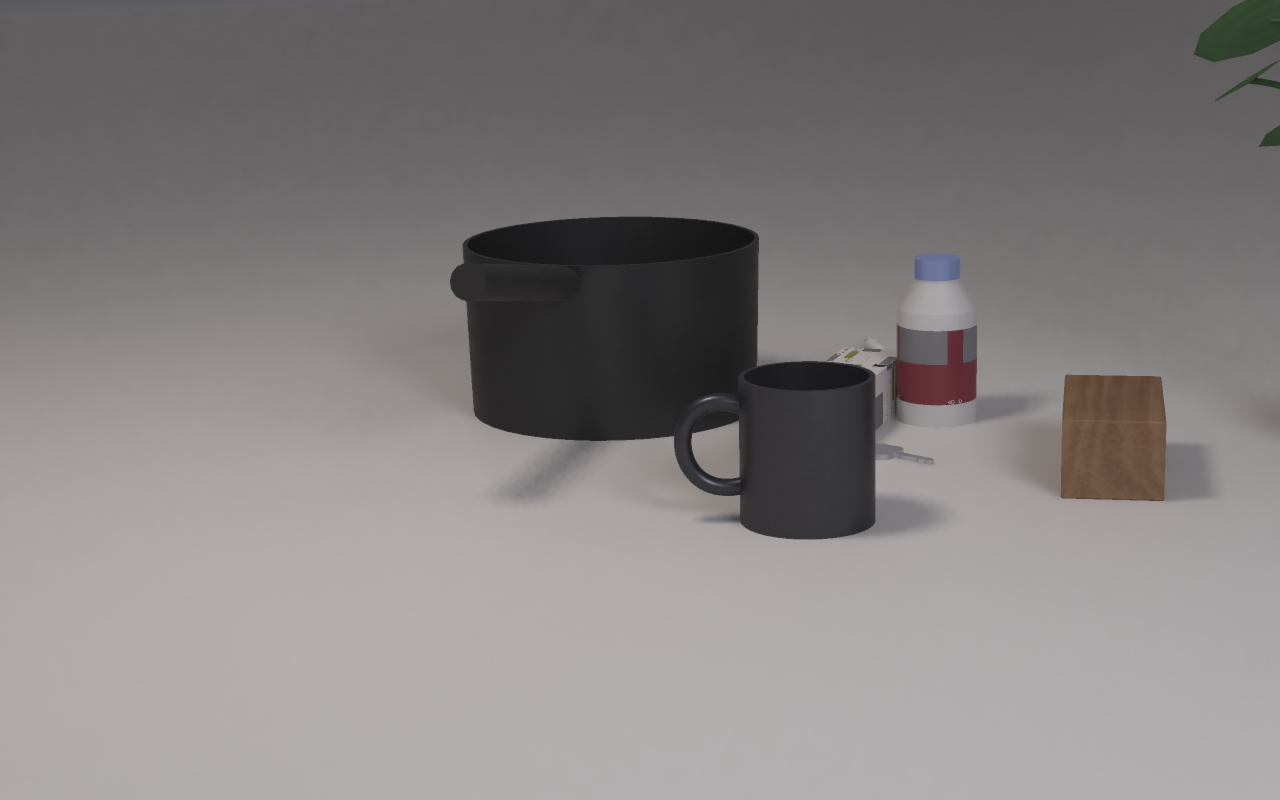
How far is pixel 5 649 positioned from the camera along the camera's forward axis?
1148 millimetres

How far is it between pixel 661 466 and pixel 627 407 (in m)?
0.073

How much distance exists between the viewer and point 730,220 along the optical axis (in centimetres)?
238.3

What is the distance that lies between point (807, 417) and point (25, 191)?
65.36 inches

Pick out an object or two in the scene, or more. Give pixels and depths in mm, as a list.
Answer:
- block (1113,438): 1348 mm
- pot (608,323): 1499 mm

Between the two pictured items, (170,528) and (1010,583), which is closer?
(1010,583)

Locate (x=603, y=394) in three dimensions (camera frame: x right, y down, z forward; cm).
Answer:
(-2.3, -0.4, 151.2)

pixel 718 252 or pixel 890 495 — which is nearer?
pixel 890 495

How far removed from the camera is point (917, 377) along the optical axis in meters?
1.529

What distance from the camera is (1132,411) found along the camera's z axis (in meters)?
1.366

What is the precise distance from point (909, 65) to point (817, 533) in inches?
107.73

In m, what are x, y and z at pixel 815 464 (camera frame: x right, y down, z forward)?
(0.096, 0.035, 1.285)

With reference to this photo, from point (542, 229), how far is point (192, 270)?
612 millimetres

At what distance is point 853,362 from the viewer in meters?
1.554

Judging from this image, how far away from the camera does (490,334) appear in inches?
60.74

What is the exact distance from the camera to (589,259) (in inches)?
66.36

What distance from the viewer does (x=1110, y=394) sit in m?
1.408

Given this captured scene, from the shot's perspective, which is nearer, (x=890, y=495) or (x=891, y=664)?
(x=891, y=664)
